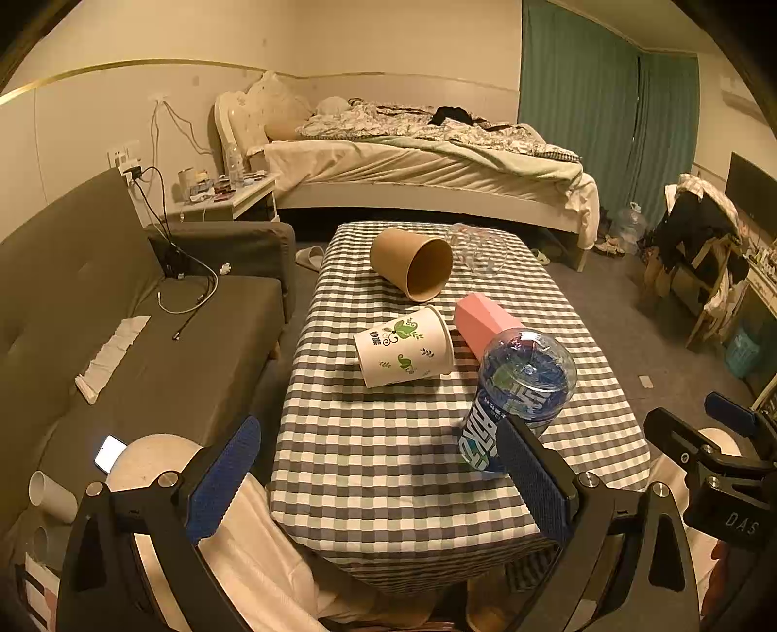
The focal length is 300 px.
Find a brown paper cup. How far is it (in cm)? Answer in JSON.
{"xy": [406, 262], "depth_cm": 35.3}
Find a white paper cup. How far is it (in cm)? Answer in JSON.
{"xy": [408, 347], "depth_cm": 26.0}
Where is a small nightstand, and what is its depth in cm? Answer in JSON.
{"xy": [228, 209], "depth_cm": 93.6}
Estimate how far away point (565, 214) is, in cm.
134.0
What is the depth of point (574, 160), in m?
1.169
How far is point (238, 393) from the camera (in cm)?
59.0
